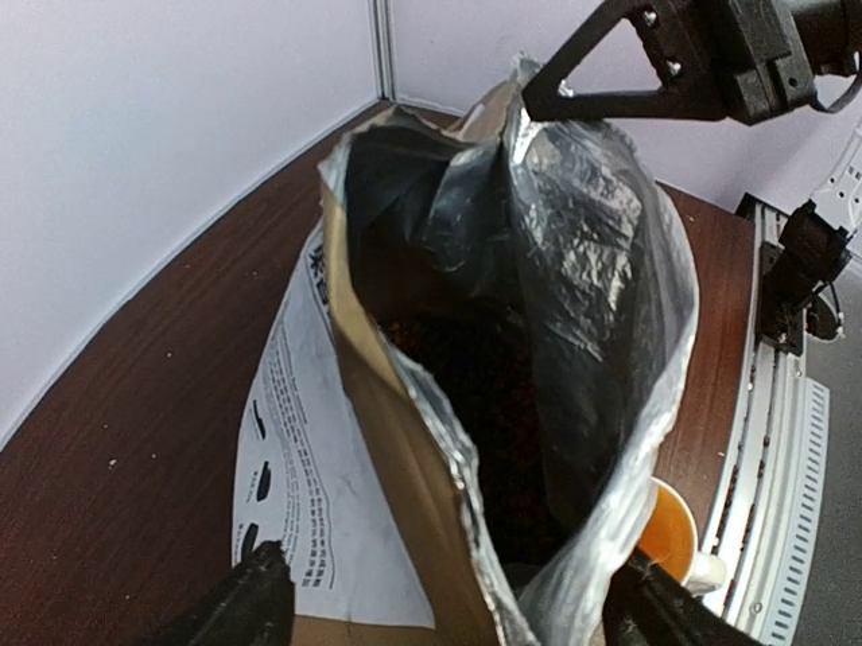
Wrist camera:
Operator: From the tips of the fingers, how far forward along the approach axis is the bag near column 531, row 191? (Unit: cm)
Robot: 14
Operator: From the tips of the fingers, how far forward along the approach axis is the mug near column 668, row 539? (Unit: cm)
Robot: 12
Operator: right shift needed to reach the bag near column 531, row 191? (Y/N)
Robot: Y
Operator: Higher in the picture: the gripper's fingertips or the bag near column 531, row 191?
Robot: the bag near column 531, row 191
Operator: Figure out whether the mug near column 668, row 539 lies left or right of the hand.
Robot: right
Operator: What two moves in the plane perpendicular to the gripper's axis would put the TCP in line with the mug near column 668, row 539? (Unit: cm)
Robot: right: 15, down: 14
